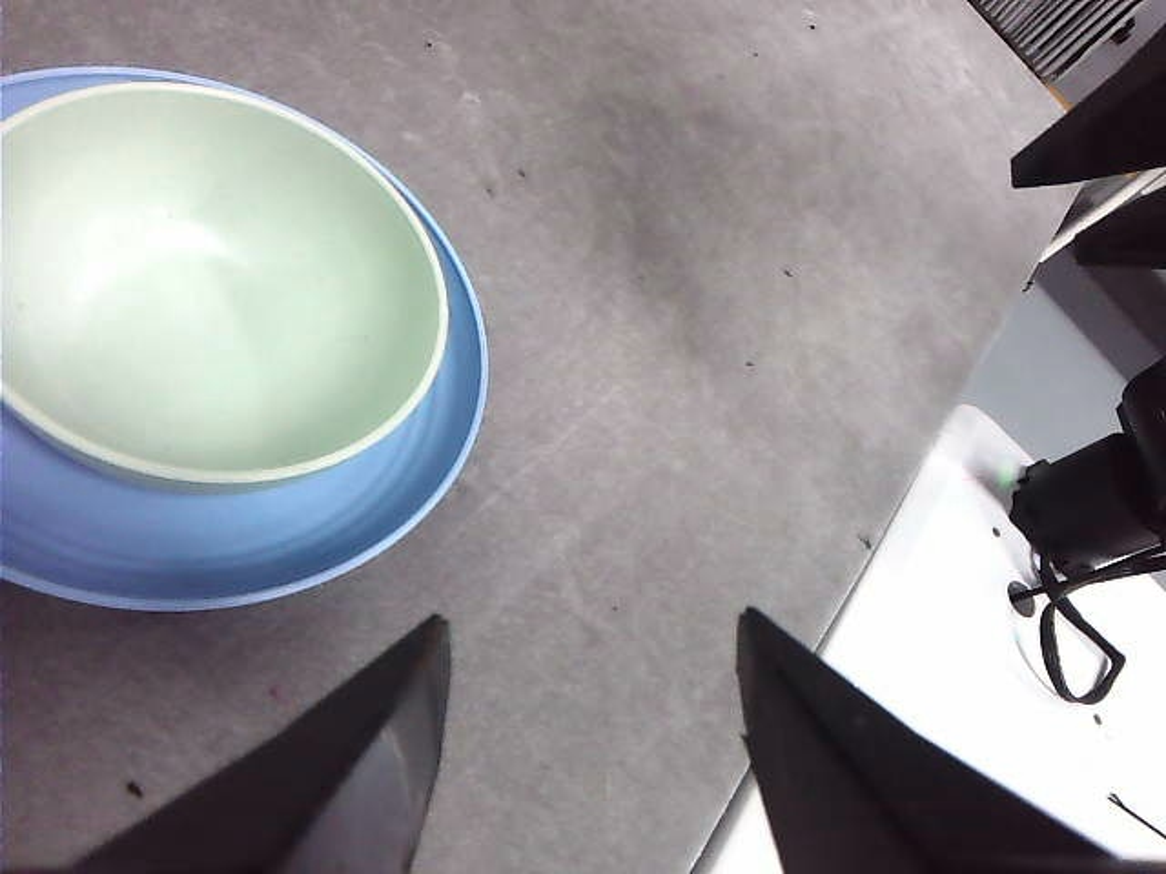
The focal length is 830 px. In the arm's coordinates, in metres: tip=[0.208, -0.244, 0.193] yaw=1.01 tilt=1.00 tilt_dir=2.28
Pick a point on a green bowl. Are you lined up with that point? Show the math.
Green bowl: at (225, 290)
Going straight down, the gripper lands at: (366, 814)
Offset right in the picture ≈ -0.080 m
Offset up in the picture ≈ 0.163 m
Picture right, in the arm's axes = (cos(yaw), sin(yaw)) = (cos(1.01), sin(1.01)) = (0.532, 0.847)
Picture up, in the arm's axes = (-sin(yaw), cos(yaw)) = (-0.847, 0.532)
Move = offset right · picture right + offset up · picture up = -0.080 · (0.532, 0.847) + 0.163 · (-0.847, 0.532) = (-0.181, 0.019) m
New position = tip + move = (0.208, -0.244) + (-0.181, 0.019) = (0.027, -0.225) m
Length of the move = √((-0.181)² + 0.019²) = 0.182 m
Lined up (within 0.02 m)? 0.182 ≥ 0.02, so no
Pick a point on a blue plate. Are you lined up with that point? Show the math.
Blue plate: at (95, 538)
Going straight down, the gripper lands at: (366, 814)
Offset right in the picture ≈ -0.089 m
Offset up in the picture ≈ 0.060 m
Picture right, in the arm's axes = (cos(yaw), sin(yaw)) = (cos(1.01), sin(1.01)) = (0.532, 0.847)
Picture up, in the arm's axes = (-sin(yaw), cos(yaw)) = (-0.847, 0.532)
Move = offset right · picture right + offset up · picture up = -0.089 · (0.532, 0.847) + 0.060 · (-0.847, 0.532) = (-0.098, -0.043) m
New position = tip + move = (0.208, -0.244) + (-0.098, -0.043) = (0.110, -0.287) m
Length of the move = √((-0.098)² + (-0.043)²) = 0.107 m
Lined up (within 0.02 m)? 0.107 ≥ 0.02, so no
